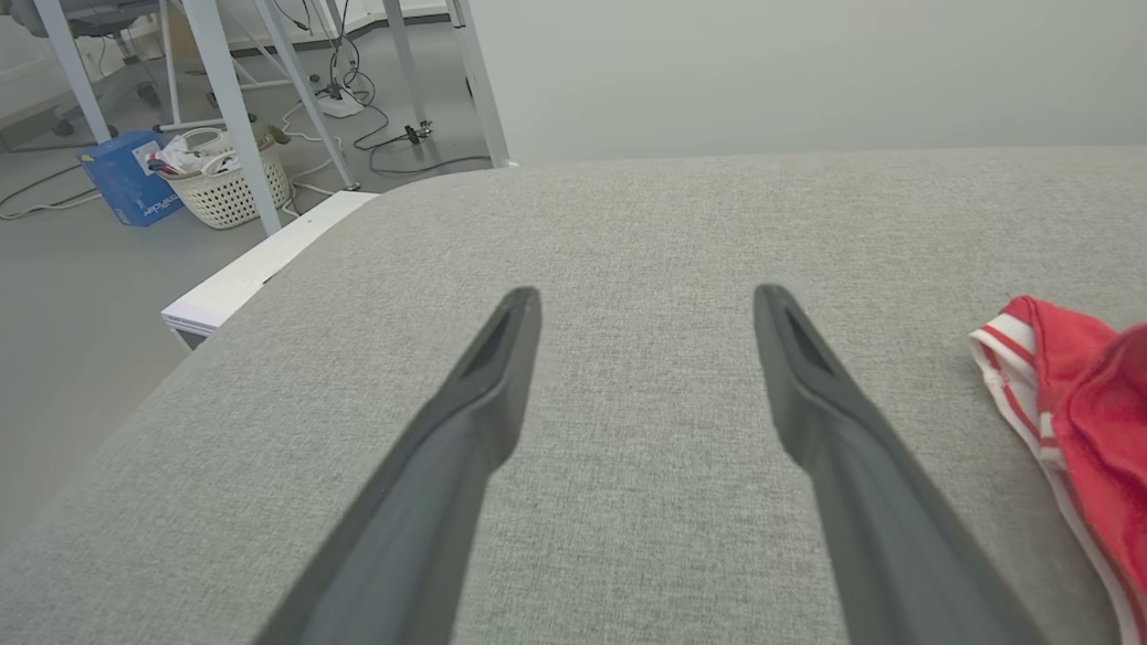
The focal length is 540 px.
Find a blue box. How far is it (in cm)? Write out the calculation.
Position in the image: (136, 192)
Opposite edges: (114, 138), (151, 223)
Span in pixels = sqrt((151 - 114)^2 + (223 - 138)^2) = 93 px
True span: about 22.5 cm
Depth = focal length * true span / span in pixels = 540 * 22.5 / 93 = 130.6 cm
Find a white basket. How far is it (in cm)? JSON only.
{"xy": [214, 194], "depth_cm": 124.0}
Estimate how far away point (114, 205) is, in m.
1.38
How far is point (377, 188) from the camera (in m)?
1.38
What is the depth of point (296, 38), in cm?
243.4
